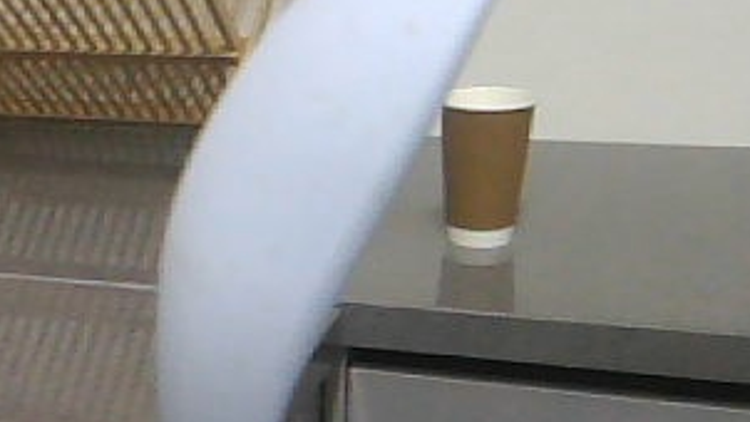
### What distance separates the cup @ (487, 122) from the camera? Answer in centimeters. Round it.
~108 centimeters

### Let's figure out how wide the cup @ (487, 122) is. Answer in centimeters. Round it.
~7 centimeters

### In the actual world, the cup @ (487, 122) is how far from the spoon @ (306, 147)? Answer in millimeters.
~1010 millimeters

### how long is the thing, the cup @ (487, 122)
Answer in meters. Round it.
~0.15 meters

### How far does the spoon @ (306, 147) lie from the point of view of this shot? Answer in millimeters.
~104 millimeters

